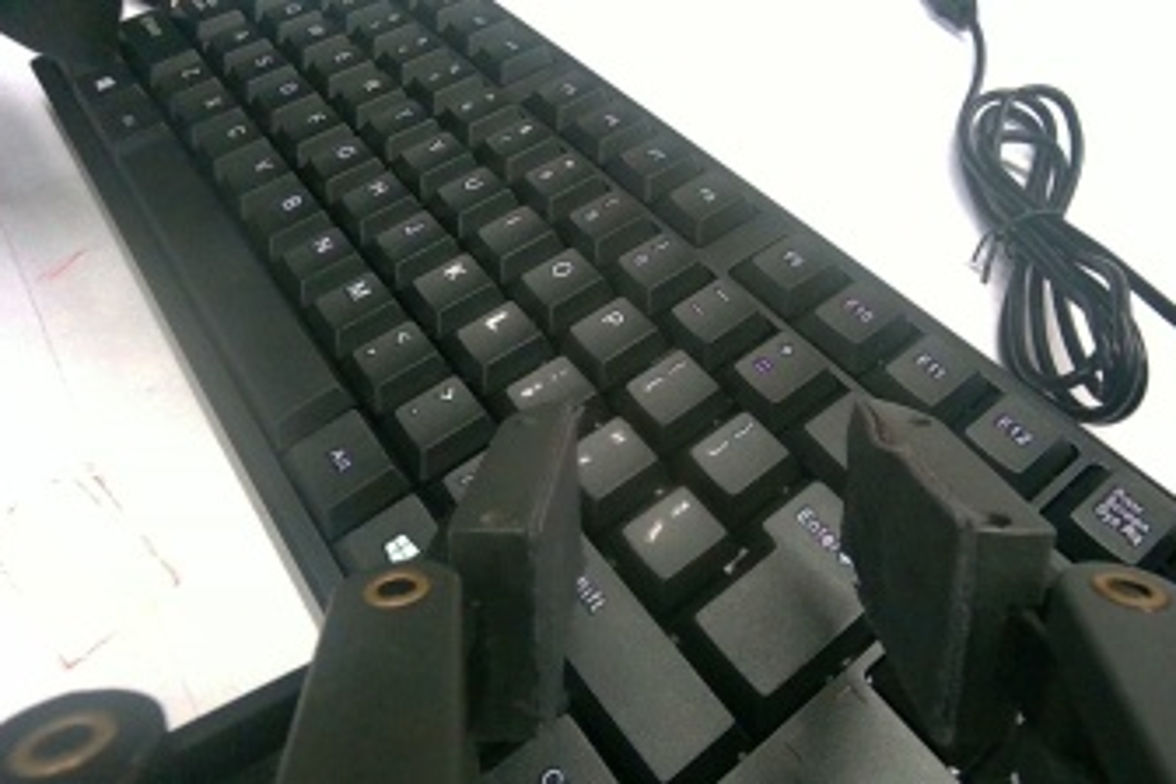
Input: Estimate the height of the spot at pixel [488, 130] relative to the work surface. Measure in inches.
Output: 0.8 inches
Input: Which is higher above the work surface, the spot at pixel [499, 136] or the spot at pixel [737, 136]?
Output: the spot at pixel [499, 136]
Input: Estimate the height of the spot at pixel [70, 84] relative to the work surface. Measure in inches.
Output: 0.6 inches
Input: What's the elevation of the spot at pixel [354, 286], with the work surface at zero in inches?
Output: 0.8 inches
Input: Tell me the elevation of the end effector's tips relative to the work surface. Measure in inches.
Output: 1.7 inches
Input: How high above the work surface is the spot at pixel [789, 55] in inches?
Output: 0.0 inches
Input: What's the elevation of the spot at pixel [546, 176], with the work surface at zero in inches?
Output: 0.9 inches
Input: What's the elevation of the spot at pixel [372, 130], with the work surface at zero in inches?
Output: 0.8 inches
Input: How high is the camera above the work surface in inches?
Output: 5.4 inches
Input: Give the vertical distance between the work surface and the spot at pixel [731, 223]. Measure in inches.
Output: 0.8 inches
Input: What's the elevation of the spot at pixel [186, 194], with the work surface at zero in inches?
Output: 0.7 inches
